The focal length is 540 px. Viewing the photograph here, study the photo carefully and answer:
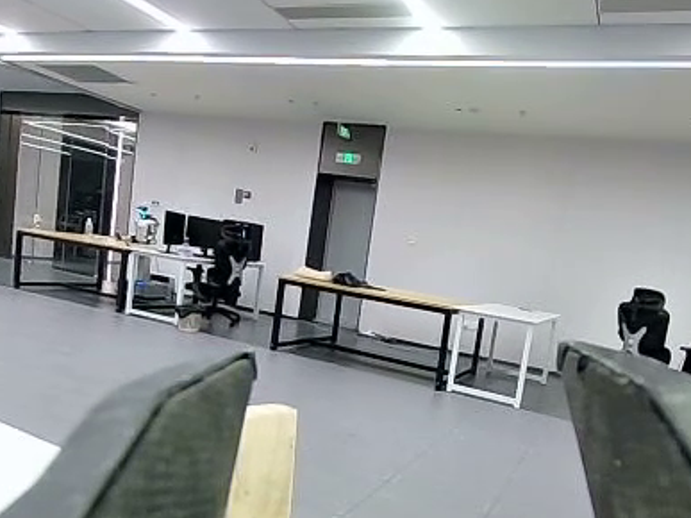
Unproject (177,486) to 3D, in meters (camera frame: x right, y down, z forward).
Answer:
(-0.021, 0.029, 0.071)

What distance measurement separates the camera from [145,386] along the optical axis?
0.078m

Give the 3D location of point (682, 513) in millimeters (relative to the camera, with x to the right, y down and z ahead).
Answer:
(39, 30, 57)

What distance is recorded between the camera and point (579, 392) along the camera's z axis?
0.269 ft

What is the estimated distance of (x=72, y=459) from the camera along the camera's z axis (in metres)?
0.066

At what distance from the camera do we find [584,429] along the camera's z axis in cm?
8.0

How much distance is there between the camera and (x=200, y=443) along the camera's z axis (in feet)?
0.254

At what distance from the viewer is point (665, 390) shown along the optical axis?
65mm

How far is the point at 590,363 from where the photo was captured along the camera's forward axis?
8.1cm

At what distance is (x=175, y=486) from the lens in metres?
0.071

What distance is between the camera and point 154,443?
6.8 centimetres
